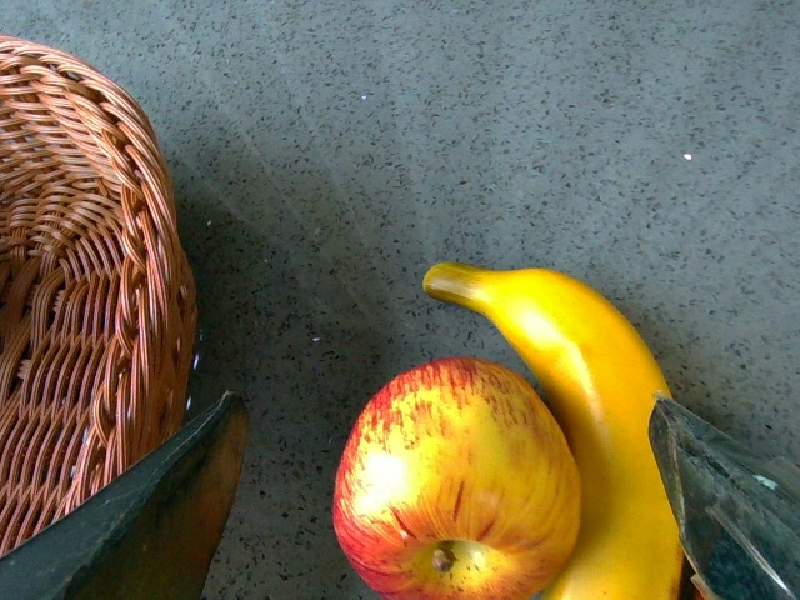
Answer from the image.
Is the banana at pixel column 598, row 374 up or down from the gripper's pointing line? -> down
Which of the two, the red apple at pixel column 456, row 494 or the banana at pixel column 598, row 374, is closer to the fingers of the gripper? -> red apple
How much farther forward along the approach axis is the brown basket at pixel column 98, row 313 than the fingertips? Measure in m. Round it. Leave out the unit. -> 0.11
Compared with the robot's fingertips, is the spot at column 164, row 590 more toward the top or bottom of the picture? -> bottom
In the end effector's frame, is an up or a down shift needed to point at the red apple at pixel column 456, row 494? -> down
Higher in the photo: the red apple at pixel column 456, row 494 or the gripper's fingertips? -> the gripper's fingertips
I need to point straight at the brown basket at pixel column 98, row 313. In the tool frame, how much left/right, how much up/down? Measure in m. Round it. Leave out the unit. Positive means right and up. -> (-0.14, -0.04)
